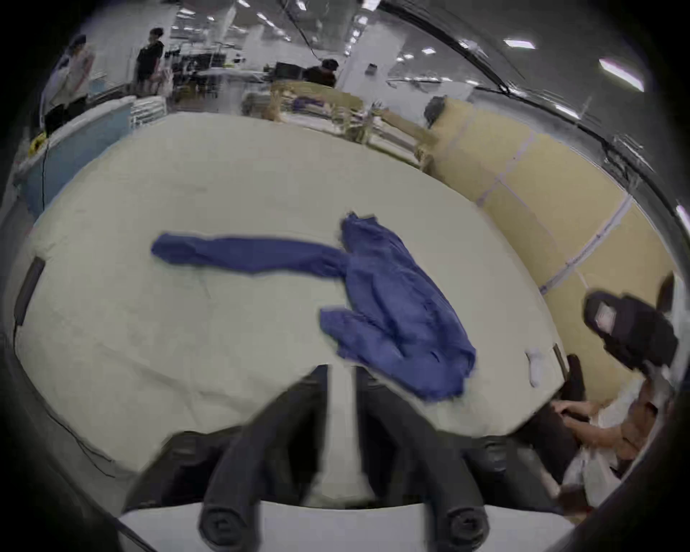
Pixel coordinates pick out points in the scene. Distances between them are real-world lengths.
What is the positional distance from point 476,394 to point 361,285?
0.29m

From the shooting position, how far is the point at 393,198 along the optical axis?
591mm

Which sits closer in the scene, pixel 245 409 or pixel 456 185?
pixel 245 409

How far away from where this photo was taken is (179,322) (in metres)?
0.19

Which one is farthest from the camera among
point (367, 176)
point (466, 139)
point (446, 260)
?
point (466, 139)

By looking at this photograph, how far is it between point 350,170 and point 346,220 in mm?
332

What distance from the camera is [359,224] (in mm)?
368

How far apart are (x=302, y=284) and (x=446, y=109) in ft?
11.31

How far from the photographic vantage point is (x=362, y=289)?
30.7 centimetres

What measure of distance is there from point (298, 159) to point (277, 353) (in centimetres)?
53.3

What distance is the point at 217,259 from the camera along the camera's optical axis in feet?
0.84

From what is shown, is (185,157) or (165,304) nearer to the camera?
(165,304)

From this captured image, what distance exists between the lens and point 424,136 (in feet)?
3.59

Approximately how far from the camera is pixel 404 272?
0.33 m

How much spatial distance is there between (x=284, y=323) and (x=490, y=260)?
75.8 cm

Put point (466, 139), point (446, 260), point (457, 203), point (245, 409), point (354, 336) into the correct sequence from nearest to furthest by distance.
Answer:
1. point (245, 409)
2. point (354, 336)
3. point (446, 260)
4. point (457, 203)
5. point (466, 139)

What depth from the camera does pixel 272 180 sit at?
41.6 cm

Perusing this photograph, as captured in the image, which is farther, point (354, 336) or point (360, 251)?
point (360, 251)

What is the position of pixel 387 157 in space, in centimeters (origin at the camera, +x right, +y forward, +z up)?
(21.8, 92.1, 61.4)

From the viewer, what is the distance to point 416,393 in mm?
241

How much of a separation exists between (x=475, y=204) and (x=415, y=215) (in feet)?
5.15

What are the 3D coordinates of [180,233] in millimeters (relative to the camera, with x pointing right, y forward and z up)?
(-263, 254, 70)

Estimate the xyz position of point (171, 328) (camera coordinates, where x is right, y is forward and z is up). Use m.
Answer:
(-0.208, 0.183, -0.061)
